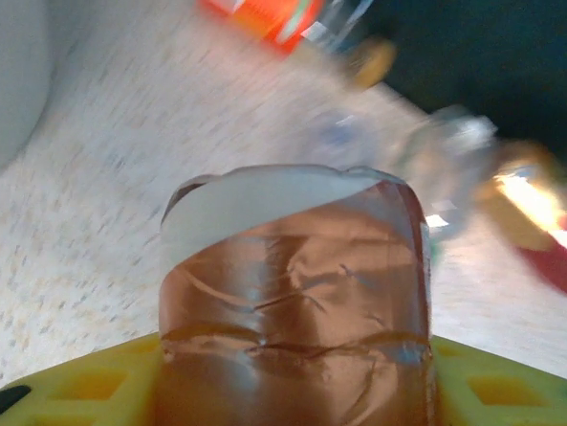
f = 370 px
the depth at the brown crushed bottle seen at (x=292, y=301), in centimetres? Depth: 6.5cm.
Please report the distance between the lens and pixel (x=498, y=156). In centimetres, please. It's roughly 30.5cm from the lens.
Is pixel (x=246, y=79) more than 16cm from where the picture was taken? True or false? true
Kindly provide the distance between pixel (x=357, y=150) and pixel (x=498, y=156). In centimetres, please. About 11.9cm apart.
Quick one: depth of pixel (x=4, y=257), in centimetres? Depth: 19.2cm.
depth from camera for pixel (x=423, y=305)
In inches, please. Maybe 2.7in.
